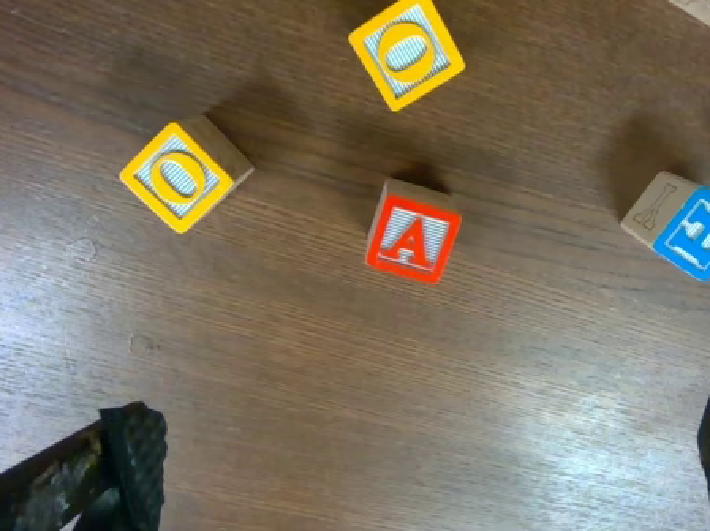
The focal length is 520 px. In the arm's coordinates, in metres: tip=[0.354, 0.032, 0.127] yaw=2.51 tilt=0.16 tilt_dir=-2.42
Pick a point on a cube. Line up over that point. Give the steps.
Cube: at (680, 220)
Where the gripper would land: (404, 252)
Offset right in the picture ≈ 0.107 m
Offset up in the picture ≈ 0.013 m
Picture right, in the arm's axes = (cos(yaw), sin(yaw)) = (cos(2.51), sin(2.51)) = (-0.807, 0.590)
Picture up, in the arm's axes = (-sin(yaw), cos(yaw)) = (-0.590, -0.807)
Move = offset right × picture right + offset up × picture up = 0.107 × (-0.807, 0.590) + 0.013 × (-0.590, -0.807) = (-0.094, 0.053) m
Target = tip + move = (0.354, 0.032) + (-0.094, 0.053) = (0.260, 0.085) m
Distance to move = √((-0.094)² + 0.053²) = 0.108 m
Lined up before the move (within 0.02 m)? 0.108 ≥ 0.02, so no
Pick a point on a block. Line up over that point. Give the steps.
Block: at (404, 43)
Where the gripper would land: (404, 252)
Offset right in the picture ≈ -0.001 m
Offset up in the picture ≈ 0.075 m
Picture right, in the arm's axes = (cos(yaw), sin(yaw)) = (cos(2.51), sin(2.51)) = (-0.807, 0.590)
Picture up, in the arm's axes = (-sin(yaw), cos(yaw)) = (-0.590, -0.807)
Move = offset right × picture right + offset up × picture up = -0.001 × (-0.807, 0.590) + 0.075 × (-0.590, -0.807) = (-0.043, -0.061) m
Target = tip + move = (0.354, 0.032) + (-0.043, -0.061) = (0.311, -0.029) m
Distance to move = √((-0.043)² + (-0.061)²) = 0.075 m
Lined up before the move (within 0.02 m)? 0.075 ≥ 0.02, so no
